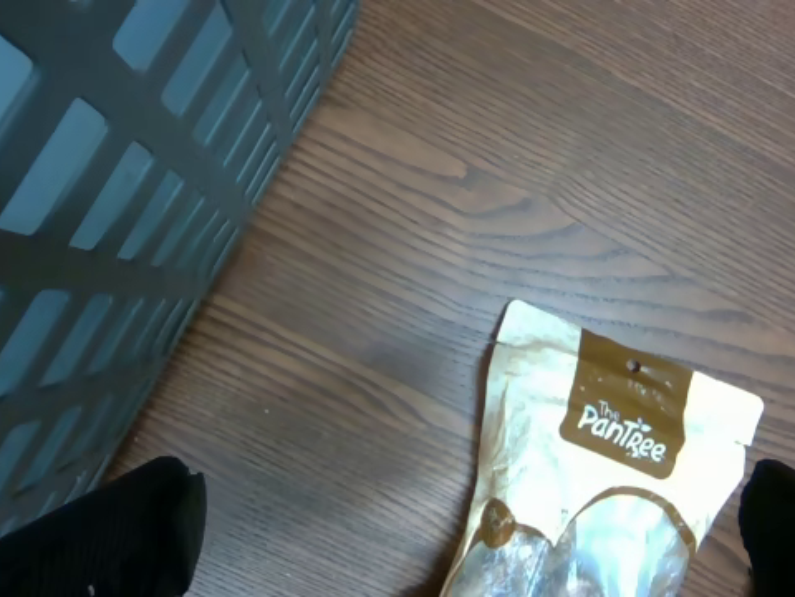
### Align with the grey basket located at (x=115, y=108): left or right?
left

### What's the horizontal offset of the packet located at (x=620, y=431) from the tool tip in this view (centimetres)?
9cm to the right

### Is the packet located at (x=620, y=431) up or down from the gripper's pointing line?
down

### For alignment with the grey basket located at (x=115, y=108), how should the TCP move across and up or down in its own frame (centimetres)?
7cm to the left and 6cm up

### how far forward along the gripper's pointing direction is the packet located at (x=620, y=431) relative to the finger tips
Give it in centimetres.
15cm

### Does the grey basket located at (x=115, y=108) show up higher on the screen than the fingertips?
yes

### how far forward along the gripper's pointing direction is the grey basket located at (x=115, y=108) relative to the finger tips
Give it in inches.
2in

